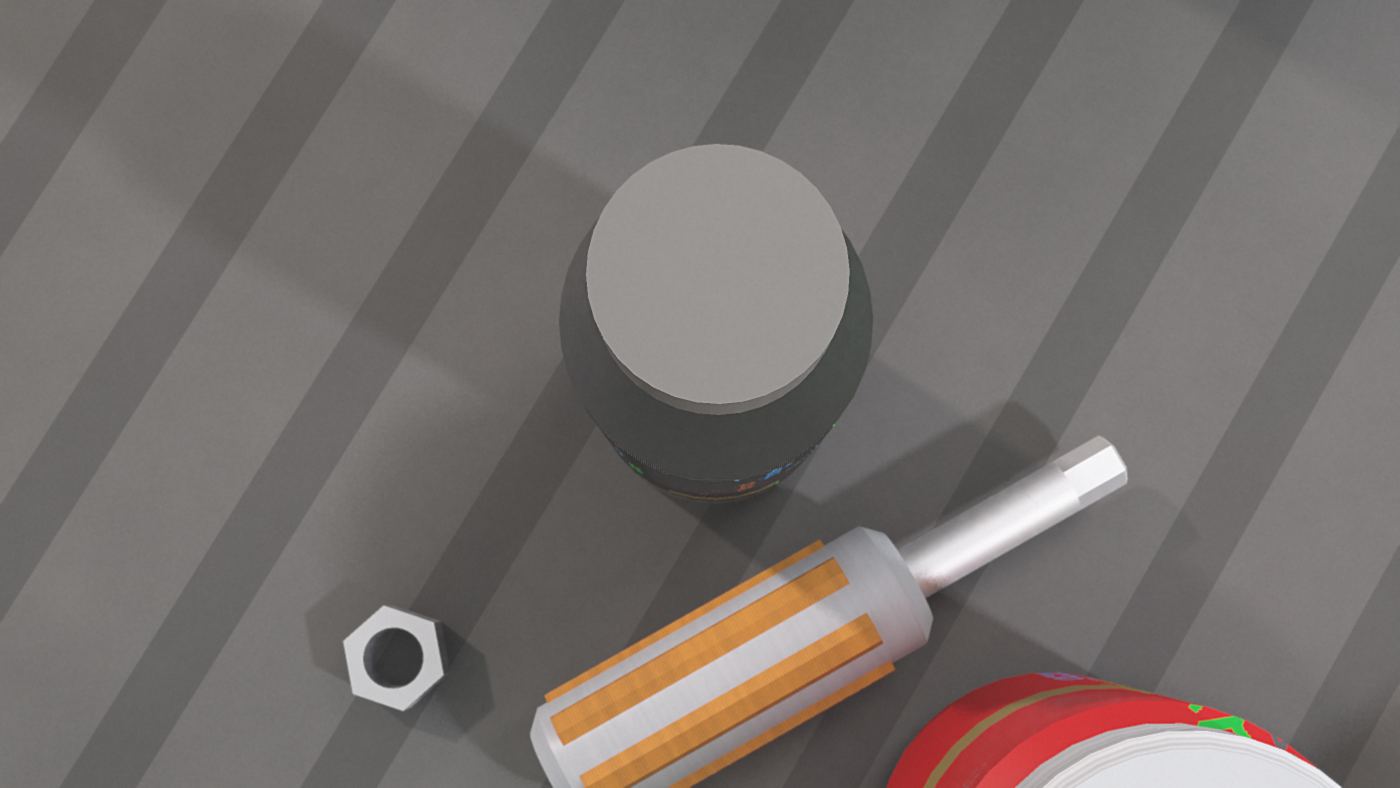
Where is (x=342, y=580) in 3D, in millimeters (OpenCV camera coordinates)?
(-64, 34, 309)

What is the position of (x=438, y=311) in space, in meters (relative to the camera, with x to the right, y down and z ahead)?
(-0.048, -0.015, 0.314)

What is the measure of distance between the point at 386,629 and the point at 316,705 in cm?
1.9

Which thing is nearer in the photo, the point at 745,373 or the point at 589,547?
the point at 745,373

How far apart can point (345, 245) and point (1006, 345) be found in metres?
0.122

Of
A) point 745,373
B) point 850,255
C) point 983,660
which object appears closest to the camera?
point 745,373

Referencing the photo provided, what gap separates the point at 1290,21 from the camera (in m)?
0.319

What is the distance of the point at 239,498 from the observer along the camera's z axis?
311mm

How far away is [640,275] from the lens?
196 mm

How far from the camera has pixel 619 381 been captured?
0.215 m

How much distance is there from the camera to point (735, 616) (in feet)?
0.940

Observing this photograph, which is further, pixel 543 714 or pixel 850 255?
pixel 543 714

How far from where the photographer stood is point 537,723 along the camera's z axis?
28.8cm

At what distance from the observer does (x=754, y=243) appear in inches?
7.72

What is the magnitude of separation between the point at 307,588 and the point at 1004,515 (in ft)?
0.408

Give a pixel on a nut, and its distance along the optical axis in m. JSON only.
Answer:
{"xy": [366, 669], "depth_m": 0.300}

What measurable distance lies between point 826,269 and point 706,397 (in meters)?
0.020

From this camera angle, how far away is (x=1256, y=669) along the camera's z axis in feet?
1.006
